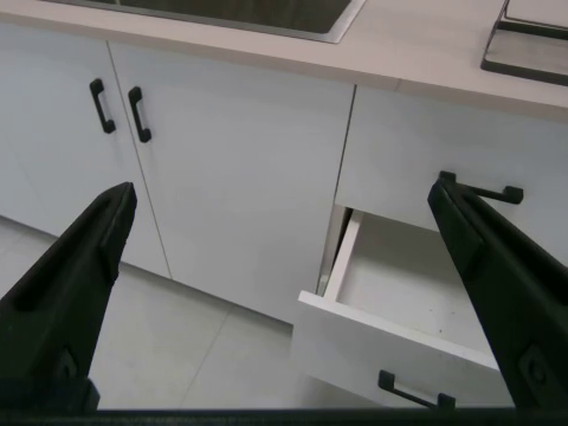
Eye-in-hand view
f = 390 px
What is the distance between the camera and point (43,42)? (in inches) 23.9 inches.
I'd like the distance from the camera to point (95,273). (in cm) 9.5 centimeters.
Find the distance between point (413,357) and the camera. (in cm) 49.7 centimeters.
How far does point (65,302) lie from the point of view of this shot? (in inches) 3.1 inches.
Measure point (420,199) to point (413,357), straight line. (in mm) 223 millimeters.
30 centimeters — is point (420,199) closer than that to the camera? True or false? False.
